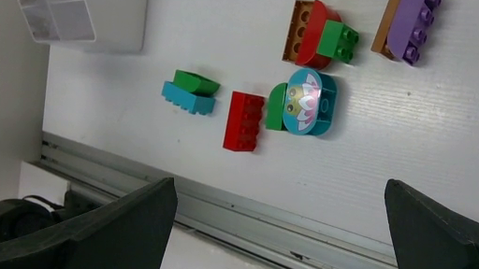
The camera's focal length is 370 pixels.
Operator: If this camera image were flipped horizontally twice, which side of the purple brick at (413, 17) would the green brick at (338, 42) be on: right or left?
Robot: Left.
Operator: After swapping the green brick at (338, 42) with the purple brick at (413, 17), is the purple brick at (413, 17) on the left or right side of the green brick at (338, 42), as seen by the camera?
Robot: Left.
